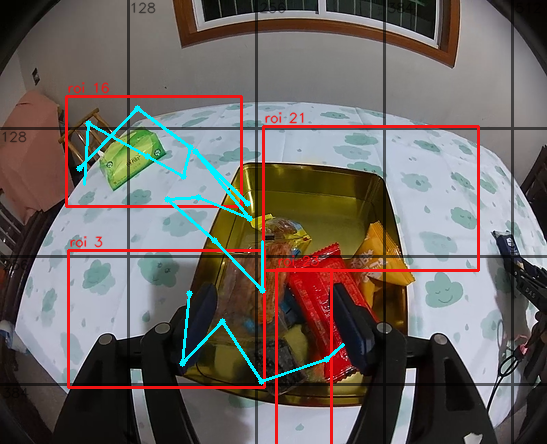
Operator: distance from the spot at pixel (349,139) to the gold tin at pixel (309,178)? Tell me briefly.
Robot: Somewhere around 0.183 m.
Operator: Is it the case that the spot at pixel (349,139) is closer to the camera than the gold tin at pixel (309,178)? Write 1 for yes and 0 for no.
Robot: 0
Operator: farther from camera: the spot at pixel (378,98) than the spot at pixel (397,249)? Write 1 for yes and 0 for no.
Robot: 1
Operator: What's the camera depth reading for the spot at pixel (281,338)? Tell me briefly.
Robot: Maybe 0.126 m.
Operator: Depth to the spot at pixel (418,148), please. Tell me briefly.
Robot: Depth: 0.344 m.
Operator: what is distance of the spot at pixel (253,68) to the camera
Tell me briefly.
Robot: Looks like 0.872 m.
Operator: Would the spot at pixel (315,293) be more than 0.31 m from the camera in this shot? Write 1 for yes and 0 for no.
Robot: 0
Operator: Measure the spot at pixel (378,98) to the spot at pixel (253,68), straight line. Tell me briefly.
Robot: About 0.694 m.
